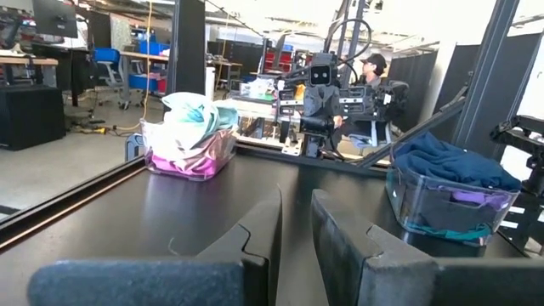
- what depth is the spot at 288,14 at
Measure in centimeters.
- approximately 403.2 centimeters
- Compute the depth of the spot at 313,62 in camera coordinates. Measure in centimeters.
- approximately 59.0 centimeters
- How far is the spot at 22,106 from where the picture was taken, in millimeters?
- approximately 2832 millimeters
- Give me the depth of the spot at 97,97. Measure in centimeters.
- approximately 457.9 centimeters
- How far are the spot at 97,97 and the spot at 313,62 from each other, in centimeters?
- approximately 508.0 centimeters
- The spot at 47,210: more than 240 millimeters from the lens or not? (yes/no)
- yes
